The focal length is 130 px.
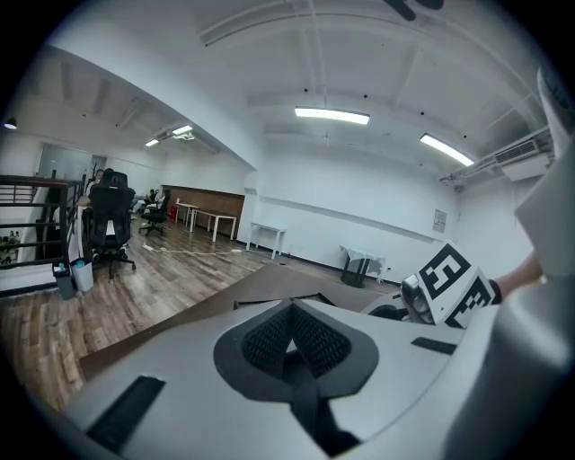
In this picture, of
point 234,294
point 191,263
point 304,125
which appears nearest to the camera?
point 234,294

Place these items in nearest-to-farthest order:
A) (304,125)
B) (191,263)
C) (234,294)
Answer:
(234,294), (191,263), (304,125)

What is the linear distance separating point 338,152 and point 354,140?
1.802 feet

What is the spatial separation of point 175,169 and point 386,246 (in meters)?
9.049

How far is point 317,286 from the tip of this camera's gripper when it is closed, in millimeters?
657

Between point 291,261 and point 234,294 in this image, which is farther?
point 291,261

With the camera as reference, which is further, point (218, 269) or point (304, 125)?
point (304, 125)

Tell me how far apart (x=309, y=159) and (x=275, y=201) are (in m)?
1.576

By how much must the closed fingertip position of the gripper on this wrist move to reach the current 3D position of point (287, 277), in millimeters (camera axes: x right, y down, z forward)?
(-24, 212, 642)

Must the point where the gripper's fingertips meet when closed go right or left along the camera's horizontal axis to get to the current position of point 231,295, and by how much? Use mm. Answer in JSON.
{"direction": "left", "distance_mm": 237}

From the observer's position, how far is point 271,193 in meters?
3.928

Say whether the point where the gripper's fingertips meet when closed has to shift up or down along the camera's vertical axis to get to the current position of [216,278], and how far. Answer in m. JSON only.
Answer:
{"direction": "down", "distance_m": 0.700}

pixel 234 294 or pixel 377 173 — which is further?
pixel 377 173

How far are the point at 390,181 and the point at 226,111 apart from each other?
4256 mm

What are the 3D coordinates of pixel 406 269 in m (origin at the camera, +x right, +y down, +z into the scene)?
(3.336, 1.125, 3.116)

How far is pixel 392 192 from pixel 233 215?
16.202 ft

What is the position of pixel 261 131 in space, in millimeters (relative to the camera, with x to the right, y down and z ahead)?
(-803, -2849, 3355)

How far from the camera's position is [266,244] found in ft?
13.757

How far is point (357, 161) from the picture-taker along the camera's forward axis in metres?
3.260

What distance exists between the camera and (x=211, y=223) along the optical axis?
4.767 meters

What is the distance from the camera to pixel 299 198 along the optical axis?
3744 mm

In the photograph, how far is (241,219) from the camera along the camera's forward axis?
4.201 metres

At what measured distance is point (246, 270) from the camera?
2.486m

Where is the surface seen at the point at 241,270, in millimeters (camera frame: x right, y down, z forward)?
(-912, 754, 2415)

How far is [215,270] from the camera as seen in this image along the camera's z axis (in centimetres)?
213.1

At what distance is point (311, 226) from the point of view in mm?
3785

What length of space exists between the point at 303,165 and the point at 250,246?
2.885 meters
